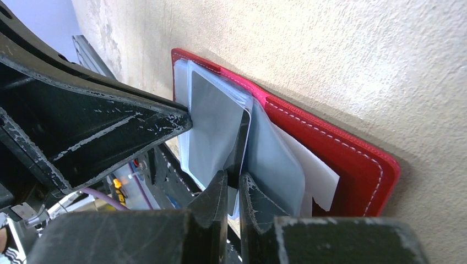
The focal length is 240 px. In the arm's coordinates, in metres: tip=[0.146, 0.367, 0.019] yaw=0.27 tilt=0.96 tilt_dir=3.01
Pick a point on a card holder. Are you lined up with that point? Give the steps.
Card holder: pixel (365, 167)
Going straight down, the gripper lands at: (246, 172)
Gap right in the image ≈ 0.068 m
Gap up in the image ≈ 0.042 m
Image right, in the arm's axes = (cos(yaw), sin(yaw)) = (cos(0.27), sin(0.27)) = (0.964, 0.267)
Image up, in the arm's axes = (-sin(yaw), cos(yaw)) = (-0.267, 0.964)
Move = gap right × image right + gap up × image up = 0.068 × (0.964, 0.267) + 0.042 × (-0.267, 0.964) = (0.054, 0.059) m
Target = tip + move = (0.146, 0.367) + (0.054, 0.059) = (0.200, 0.426) m
Distance to move = √(0.054² + 0.059²) = 0.080 m
Lined up (within 0.02 m)? 0.080 ≥ 0.02, so no
